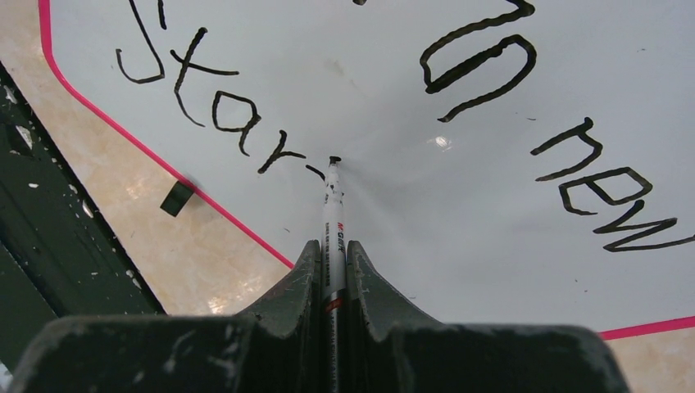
### How much distance separates the camera from the marker located at (333, 214)? Give it in centimetres.
15.3 cm

### How much distance separates the camera from the point at (202, 176)? Give it in centimetres.
23.8 cm

### How much distance separates the camera from the whiteboard located at (393, 98)? Give it in centimetres.
14.6 cm

### How much distance separates the camera from the point at (65, 78)? Give it in centimetres.
22.5 cm

### How much distance separates the camera from the point at (623, 17)? Give it in centimetres.
10.0 cm

